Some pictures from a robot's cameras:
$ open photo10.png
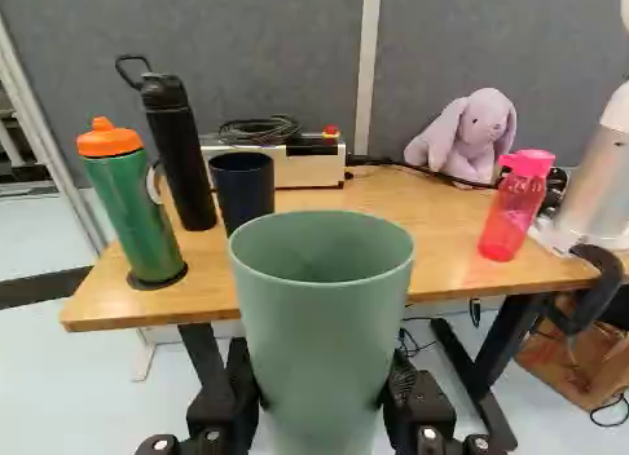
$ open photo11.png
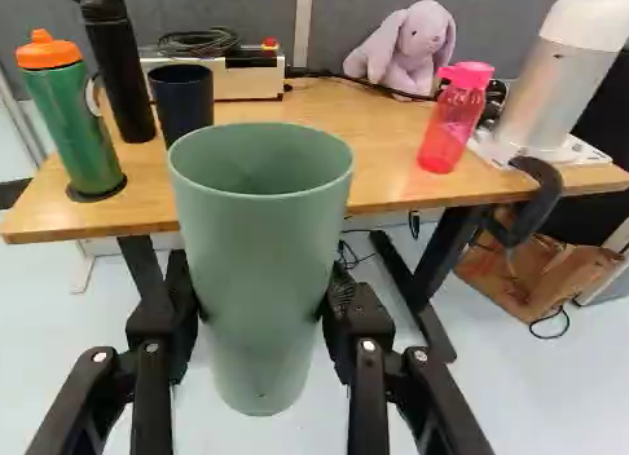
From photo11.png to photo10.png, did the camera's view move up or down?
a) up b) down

a) up

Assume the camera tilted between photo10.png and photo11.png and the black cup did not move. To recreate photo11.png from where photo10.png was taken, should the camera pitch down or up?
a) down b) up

a) down

